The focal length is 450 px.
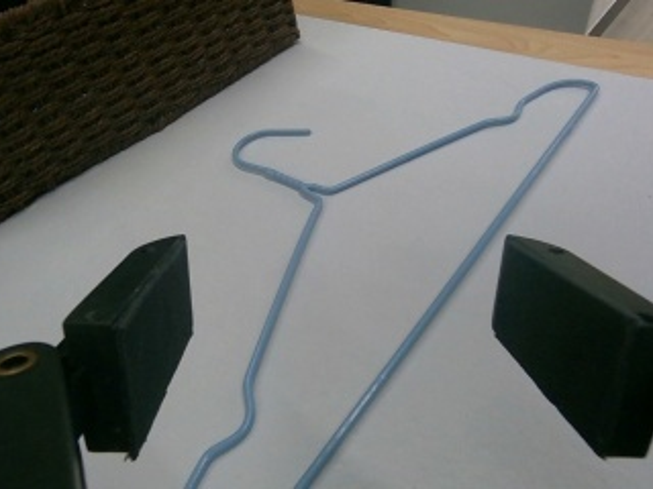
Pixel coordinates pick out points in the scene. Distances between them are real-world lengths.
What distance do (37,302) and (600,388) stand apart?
0.29 metres

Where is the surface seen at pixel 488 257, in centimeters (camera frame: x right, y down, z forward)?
(8.6, 0.7, 24.2)

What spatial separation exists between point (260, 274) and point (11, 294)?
6.37 inches

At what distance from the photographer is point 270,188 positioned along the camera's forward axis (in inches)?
12.01

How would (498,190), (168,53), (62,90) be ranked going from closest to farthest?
(498,190)
(62,90)
(168,53)

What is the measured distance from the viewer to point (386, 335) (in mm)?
219

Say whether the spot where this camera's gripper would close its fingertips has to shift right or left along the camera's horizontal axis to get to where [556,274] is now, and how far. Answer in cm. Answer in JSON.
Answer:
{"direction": "right", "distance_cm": 4.0}

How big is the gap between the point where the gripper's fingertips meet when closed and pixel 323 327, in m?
0.12

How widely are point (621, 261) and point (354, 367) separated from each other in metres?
0.15

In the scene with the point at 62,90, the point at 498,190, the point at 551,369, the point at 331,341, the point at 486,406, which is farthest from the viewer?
the point at 62,90

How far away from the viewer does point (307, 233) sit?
27.0 centimetres

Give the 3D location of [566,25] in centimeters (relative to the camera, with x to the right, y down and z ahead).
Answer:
(79.9, -73.4, 151.9)

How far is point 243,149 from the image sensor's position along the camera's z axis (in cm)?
34.0

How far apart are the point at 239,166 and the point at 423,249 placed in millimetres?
151

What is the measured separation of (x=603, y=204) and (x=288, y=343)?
19.2 centimetres

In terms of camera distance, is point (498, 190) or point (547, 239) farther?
point (498, 190)

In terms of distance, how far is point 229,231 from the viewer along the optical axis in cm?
28.2

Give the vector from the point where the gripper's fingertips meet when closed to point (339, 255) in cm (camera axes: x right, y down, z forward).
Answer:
(0.5, 0.0, 14.4)

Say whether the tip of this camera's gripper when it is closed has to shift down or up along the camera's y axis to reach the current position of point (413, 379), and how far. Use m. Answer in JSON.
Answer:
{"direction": "down", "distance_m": 0.054}

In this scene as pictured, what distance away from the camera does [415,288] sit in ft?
0.77

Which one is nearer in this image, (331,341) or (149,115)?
(331,341)

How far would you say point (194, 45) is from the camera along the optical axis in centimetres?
37.0

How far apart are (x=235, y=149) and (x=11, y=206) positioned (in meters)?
0.17

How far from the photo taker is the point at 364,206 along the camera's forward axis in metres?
0.28

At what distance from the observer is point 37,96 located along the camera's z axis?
300mm

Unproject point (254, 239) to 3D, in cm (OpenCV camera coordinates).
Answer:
(-4.5, -0.3, 27.4)

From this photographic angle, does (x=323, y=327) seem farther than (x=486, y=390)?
Yes
